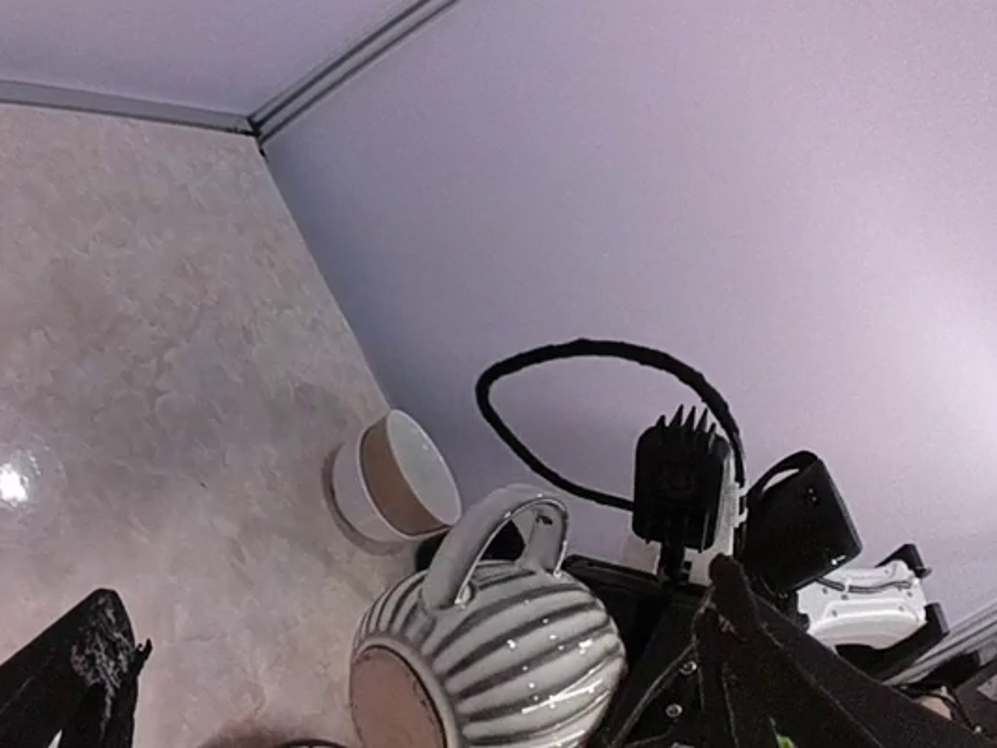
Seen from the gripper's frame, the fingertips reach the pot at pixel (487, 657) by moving 2.4 cm to the right, 8.8 cm down and 5.1 cm forward.
